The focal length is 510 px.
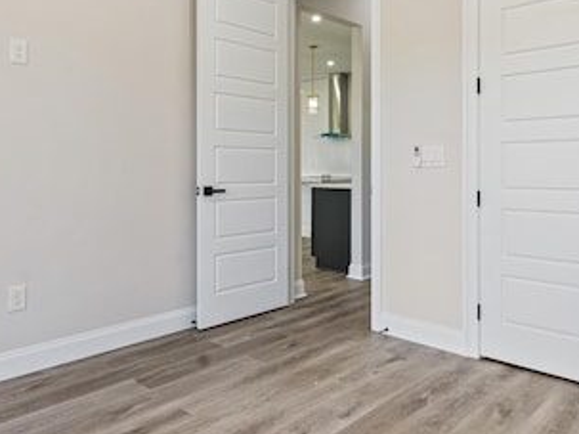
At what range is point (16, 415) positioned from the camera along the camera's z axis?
240 cm

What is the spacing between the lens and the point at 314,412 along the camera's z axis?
2.35 m

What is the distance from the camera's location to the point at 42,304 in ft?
9.50

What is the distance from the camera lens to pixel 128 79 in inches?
123

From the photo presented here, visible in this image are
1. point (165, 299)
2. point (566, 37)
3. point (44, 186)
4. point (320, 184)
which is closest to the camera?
point (566, 37)

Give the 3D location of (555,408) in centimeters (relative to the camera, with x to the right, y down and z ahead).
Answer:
(121, 85, 233)

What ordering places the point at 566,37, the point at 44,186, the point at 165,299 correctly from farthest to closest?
the point at 165,299, the point at 44,186, the point at 566,37

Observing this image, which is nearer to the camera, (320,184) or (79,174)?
(79,174)

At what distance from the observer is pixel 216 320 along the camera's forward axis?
3556 millimetres

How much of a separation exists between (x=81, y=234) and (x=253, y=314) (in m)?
1.35

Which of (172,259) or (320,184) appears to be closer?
(172,259)

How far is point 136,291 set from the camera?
3.28 m

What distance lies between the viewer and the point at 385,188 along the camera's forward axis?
10.8 feet

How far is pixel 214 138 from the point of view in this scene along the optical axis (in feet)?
11.3

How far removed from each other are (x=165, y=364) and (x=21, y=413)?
73 centimetres

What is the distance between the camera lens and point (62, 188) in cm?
291

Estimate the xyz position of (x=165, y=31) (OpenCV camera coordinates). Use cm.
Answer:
(-80, -122, 327)

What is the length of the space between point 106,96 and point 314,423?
7.02 ft

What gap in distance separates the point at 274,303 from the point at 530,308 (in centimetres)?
184

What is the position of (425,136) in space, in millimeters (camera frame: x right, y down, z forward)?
(839, -502, 3046)

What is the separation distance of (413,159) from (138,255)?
71.7 inches

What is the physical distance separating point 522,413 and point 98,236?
2416mm

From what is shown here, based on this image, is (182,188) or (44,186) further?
(182,188)
